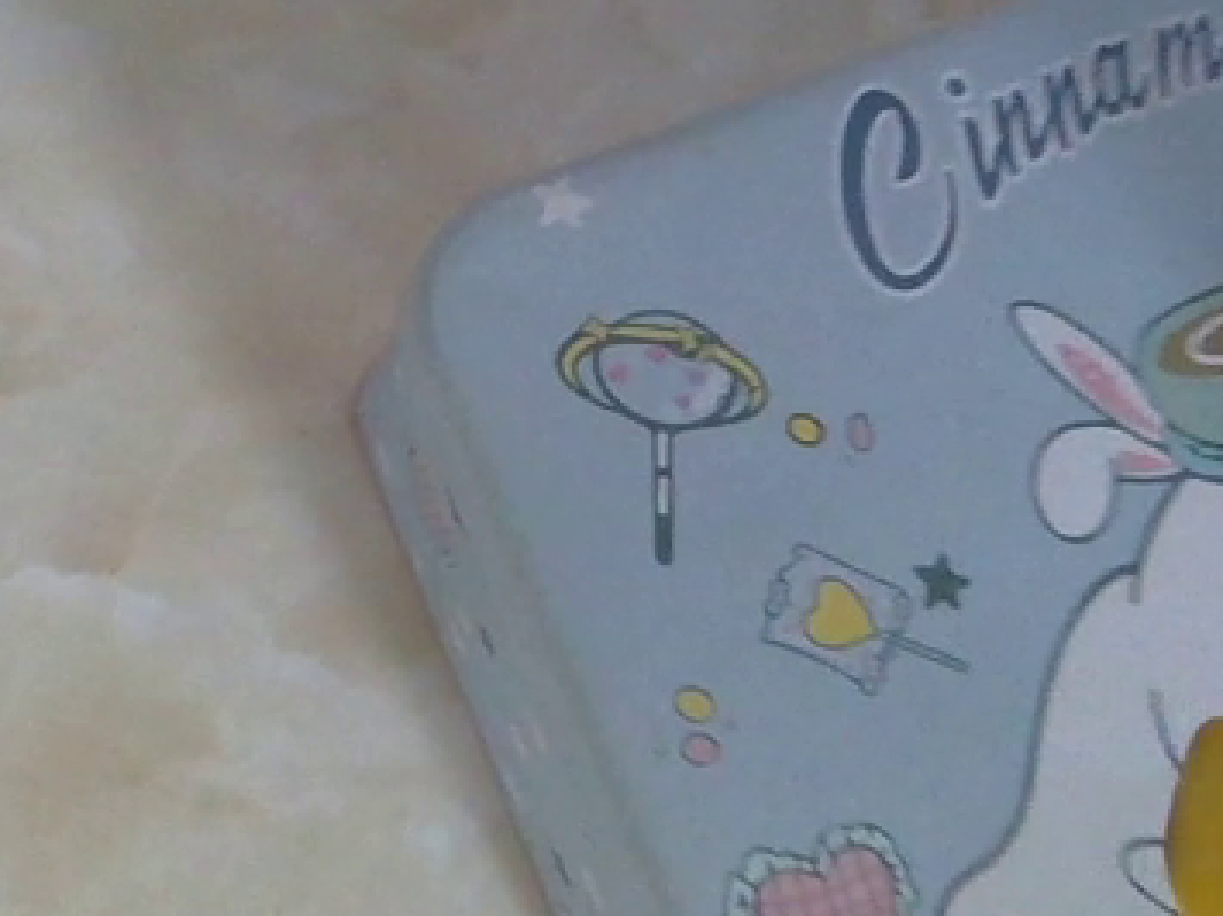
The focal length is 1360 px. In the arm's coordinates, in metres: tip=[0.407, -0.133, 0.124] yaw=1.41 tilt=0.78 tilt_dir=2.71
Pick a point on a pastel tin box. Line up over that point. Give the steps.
Pastel tin box: at (1055, 387)
Where the gripper would land: (298, 731)
Offset right in the picture ≈ 0.074 m
Offset up in the picture ≈ 0.039 m
Picture right, in the arm's axes = (cos(yaw), sin(yaw)) = (cos(1.41), sin(1.41)) = (0.160, 0.987)
Picture up, in the arm's axes = (-sin(yaw), cos(yaw)) = (-0.987, 0.160)
Move = offset right · picture right + offset up · picture up = 0.074 · (0.160, 0.987) + 0.039 · (-0.987, 0.160) = (-0.027, 0.079) m
Target = tip + move = (0.407, -0.133) + (-0.027, 0.079) = (0.380, -0.054) m
Distance to move = √((-0.027)² + 0.079²) = 0.083 m
Lined up before moving (within 0.02 m)? 0.083 ≥ 0.02, so no
